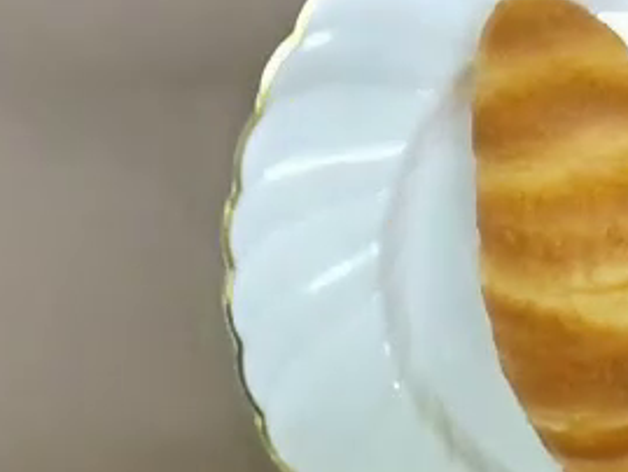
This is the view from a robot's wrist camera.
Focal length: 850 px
Q: Is pixel <278, 297> set back farther from the camera than the golden-brown croissant at <619, 265>? (Y/N)
A: Y
Q: Depth to pixel <201, 468>, please. Reply in plain English.
A: Somewhere near 23.5 centimetres.
Q: Depth to pixel <405, 125>, please. Reply in plain English.
A: I'd say 20.0 centimetres.
Q: Identify whichever of pixel <528, 185> and pixel <66, 386> lies farther from the camera. Reply in plain English.
A: Pixel <66, 386>, it's more distant.
Q: Let me know whether pixel <575, 167> is farther from the camera than 11 centimetres. (Y/N)
A: Y
Q: Checking: how far is pixel <129, 43> from my camera right now? Reply in plain English.
A: 21.5 centimetres or so.
